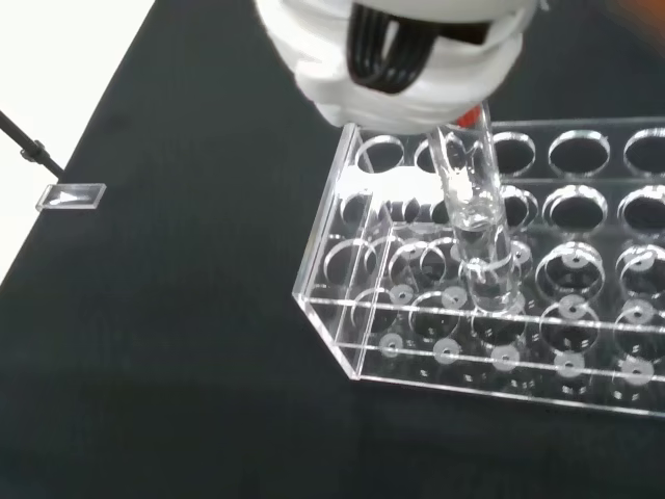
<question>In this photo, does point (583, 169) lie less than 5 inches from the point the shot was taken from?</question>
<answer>No</answer>
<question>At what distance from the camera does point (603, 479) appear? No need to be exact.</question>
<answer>Approx. 9 inches</answer>
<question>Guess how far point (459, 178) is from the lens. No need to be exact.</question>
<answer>Approx. 7 inches</answer>
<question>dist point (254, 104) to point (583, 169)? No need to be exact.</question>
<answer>Approx. 8 inches</answer>
